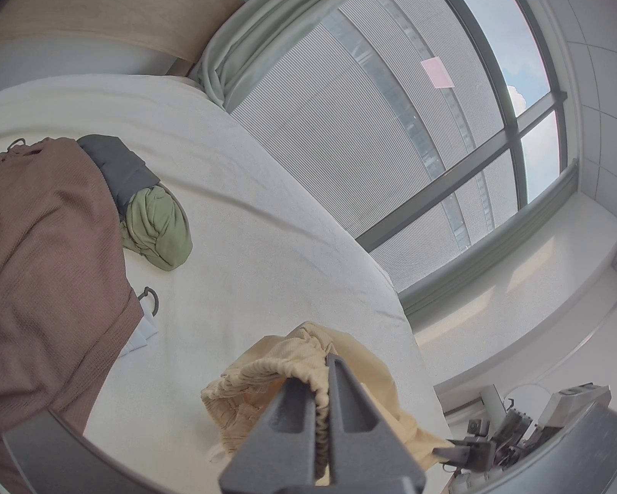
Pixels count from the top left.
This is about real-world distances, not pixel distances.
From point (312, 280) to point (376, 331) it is 35.4 cm.
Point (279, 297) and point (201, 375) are 22.4 cm apart.
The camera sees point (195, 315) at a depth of 24.5 cm.
